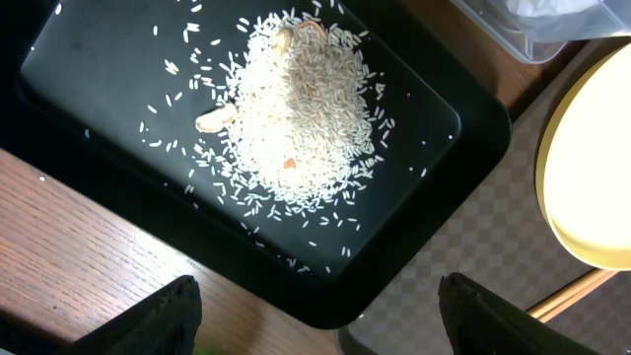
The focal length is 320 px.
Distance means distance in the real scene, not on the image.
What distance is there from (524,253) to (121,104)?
1.057 feet

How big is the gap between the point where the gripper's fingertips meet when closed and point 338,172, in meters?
0.137

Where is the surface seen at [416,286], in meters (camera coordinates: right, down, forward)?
(0.081, 0.089, 0.263)

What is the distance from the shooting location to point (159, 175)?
0.214m

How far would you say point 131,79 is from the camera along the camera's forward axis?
195 millimetres

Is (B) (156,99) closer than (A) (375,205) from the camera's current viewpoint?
Yes

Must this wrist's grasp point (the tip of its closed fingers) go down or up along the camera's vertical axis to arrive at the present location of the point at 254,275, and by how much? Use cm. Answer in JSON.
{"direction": "down", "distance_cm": 3.3}

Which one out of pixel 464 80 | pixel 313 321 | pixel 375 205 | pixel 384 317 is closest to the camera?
pixel 464 80

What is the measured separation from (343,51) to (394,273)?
0.494 feet

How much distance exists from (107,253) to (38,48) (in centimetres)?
13.8

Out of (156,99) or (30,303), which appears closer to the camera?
(156,99)

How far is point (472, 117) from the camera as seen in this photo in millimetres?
217

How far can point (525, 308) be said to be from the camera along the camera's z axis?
284 millimetres

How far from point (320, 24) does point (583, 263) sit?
0.972ft

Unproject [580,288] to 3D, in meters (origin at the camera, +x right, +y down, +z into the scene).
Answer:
(0.232, 0.098, 0.281)

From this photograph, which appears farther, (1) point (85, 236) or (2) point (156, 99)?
(1) point (85, 236)

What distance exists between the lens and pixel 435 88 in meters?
0.216

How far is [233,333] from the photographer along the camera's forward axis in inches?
10.26

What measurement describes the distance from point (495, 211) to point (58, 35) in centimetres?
31.8

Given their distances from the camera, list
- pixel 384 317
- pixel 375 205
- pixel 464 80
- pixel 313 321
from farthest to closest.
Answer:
pixel 384 317 → pixel 375 205 → pixel 313 321 → pixel 464 80

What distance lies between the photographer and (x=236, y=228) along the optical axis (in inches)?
9.10

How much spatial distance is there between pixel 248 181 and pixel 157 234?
0.215ft

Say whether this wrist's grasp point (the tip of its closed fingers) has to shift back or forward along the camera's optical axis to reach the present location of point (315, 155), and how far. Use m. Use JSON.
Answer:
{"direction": "forward", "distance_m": 0.125}

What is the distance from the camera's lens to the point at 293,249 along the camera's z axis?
0.241 m

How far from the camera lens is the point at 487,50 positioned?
0.709ft

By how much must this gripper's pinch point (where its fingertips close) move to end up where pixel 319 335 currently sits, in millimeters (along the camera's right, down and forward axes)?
(2, 100, 174)

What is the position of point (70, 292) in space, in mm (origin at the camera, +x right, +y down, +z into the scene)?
(-184, 85, 235)
